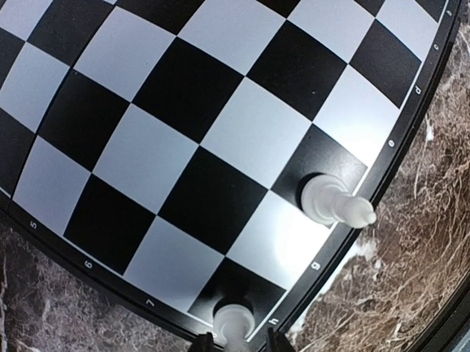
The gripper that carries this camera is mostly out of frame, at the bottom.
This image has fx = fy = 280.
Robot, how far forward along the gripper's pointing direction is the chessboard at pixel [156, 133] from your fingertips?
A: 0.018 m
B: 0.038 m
B: 0.038 m

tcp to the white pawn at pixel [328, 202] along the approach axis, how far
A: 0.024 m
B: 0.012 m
A: 0.024 m

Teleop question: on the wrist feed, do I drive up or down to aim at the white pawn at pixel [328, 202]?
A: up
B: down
A: up

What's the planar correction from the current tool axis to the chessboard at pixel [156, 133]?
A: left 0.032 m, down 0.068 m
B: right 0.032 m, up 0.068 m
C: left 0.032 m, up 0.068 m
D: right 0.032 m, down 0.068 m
C: left 0.032 m, up 0.068 m

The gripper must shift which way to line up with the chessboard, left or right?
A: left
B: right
A: left

